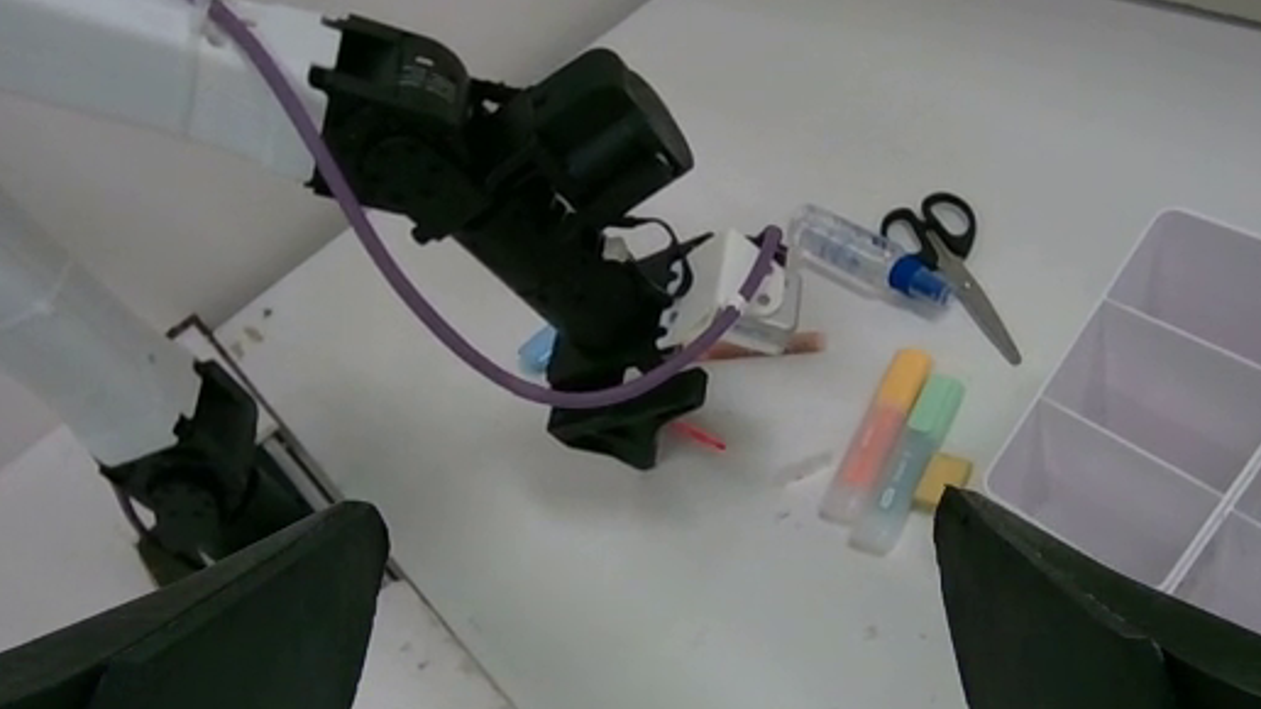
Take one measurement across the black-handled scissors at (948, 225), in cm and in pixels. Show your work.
Actual size ≈ 5.3 cm
Edge pixels: (902, 244), (974, 215)
Apparent size = √((974 − 902)² + (244 − 215)²) = 78 px
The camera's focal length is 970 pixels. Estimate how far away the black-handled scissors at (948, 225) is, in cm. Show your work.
Distance from the camera = focal length × actual size / apparent size = 970 × 5.3 / 78 = 65.9 cm
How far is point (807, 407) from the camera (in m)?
0.606
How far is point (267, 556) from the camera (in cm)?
11.5
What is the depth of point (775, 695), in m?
0.496
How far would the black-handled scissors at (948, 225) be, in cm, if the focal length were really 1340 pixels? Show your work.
Distance from the camera = focal length × actual size / apparent size = 1340 × 5.3 / 78 = 91.1 cm
